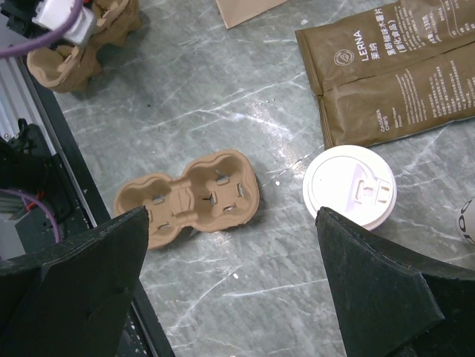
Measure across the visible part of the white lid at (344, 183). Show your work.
Physical size ~ 8.8 cm
Edges: (304, 175), (396, 195)
Size in the image = sqrt((396 - 304)**2 + (195 - 175)**2) = 94 px
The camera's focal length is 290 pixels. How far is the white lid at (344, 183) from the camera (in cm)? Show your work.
Distance = focal length * physical size / size in the image = 290 * 8.8 / 94 = 27.1 cm
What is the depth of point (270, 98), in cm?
44.4
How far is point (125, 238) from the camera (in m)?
0.12
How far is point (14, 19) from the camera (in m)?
0.37
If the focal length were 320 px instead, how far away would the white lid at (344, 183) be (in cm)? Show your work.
Distance = focal length * physical size / size in the image = 320 * 8.8 / 94 = 30.0 cm
